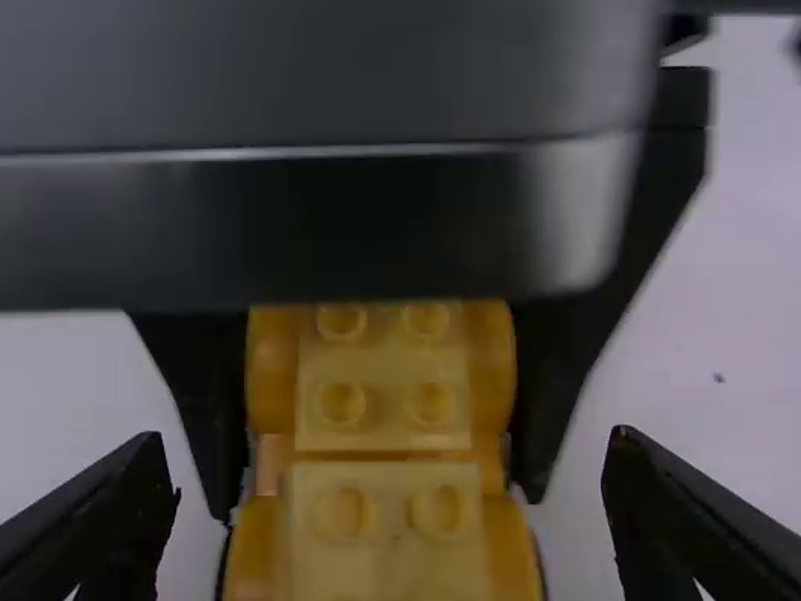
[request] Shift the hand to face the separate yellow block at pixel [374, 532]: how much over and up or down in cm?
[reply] left by 0.2 cm / down by 1.0 cm
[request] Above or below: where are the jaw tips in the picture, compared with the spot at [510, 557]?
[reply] above
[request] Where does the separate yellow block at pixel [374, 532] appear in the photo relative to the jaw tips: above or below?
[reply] below
